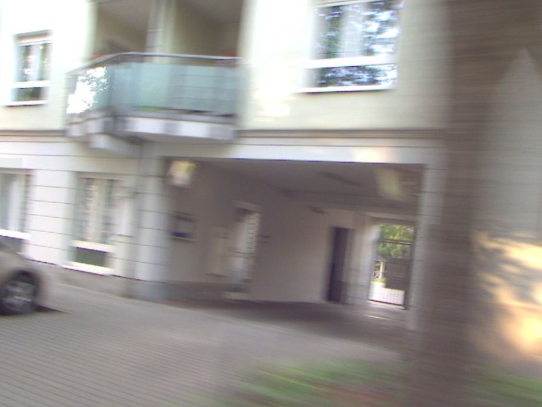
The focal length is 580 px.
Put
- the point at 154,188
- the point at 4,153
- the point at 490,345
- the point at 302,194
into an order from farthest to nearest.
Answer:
1. the point at 302,194
2. the point at 4,153
3. the point at 154,188
4. the point at 490,345

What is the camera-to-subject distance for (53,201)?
12.9 m

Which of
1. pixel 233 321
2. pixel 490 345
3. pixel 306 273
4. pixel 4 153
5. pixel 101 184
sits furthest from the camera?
pixel 306 273

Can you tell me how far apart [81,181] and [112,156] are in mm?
1240

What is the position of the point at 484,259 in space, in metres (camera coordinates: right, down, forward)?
(0.77, 0.19, 2.08)

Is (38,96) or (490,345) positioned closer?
(490,345)

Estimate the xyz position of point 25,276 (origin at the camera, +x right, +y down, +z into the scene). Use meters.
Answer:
(-3.64, 1.05, 8.68)

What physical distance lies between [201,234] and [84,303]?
11.8ft

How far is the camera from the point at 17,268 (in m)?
8.40

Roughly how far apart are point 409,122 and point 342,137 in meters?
6.90

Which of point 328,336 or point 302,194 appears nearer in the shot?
point 328,336

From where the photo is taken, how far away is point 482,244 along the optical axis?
2.09 meters

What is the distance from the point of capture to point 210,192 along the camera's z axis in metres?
12.9

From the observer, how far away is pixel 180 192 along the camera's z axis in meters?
12.1

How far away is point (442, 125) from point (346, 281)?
1709 cm

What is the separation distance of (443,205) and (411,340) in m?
0.50

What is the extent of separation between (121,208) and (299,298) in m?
6.55

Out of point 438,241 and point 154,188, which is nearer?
point 438,241

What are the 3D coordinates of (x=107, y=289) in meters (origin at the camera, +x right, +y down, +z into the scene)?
(-3.26, 1.66, 11.64)

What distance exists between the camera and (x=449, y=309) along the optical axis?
6.84 feet

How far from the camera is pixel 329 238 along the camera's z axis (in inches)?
697

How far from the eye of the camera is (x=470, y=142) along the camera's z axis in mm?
2114

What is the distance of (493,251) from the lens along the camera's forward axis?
6.87ft
